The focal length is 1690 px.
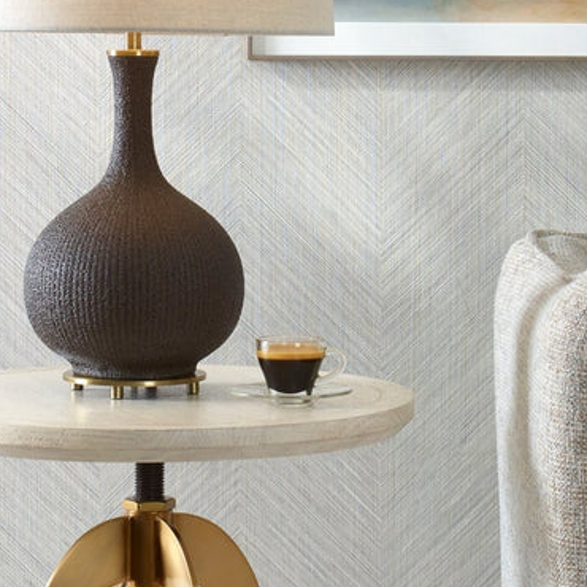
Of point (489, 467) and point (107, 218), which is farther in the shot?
point (489, 467)

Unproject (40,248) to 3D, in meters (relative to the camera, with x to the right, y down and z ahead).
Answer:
(-0.26, -0.05, 1.79)

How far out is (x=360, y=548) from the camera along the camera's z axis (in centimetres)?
243

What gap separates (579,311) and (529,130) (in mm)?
930

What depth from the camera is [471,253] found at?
2.42 m

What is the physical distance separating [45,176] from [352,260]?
0.46 m

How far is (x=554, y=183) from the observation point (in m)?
2.42

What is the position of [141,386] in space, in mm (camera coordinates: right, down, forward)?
(-161, 99, 1802)

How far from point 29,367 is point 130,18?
0.83 meters

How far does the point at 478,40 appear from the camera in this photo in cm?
240

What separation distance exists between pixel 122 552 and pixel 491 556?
80 cm

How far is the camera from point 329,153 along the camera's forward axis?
95.8 inches

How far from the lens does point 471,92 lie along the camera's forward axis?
2.42 metres

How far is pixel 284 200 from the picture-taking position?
2443 millimetres

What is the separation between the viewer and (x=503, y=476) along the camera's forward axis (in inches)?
76.9

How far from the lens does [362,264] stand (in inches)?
95.8

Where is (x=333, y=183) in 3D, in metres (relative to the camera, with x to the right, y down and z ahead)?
(0.06, -0.16, 2.43)

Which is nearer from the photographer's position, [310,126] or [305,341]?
[305,341]

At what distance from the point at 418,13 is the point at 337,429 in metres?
0.94

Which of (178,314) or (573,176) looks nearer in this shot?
(178,314)

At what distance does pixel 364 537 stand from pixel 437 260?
1.36 feet
